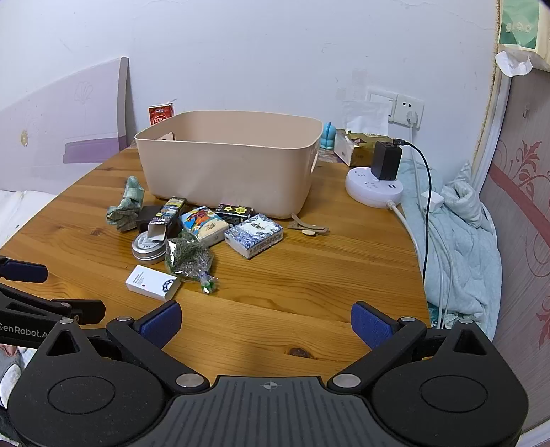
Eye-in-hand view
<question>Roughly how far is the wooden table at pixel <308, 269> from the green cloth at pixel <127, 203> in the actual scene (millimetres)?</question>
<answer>263</answer>
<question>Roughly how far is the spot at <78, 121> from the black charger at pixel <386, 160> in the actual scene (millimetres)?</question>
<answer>1043</answer>
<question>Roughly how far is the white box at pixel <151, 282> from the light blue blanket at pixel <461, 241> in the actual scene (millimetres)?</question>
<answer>618</answer>
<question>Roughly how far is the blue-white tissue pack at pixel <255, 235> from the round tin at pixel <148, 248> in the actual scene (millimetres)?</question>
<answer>137</answer>
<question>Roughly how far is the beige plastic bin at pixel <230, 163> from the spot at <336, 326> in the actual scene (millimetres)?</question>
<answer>241</answer>
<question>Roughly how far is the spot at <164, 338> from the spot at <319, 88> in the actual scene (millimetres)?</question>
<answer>741</answer>
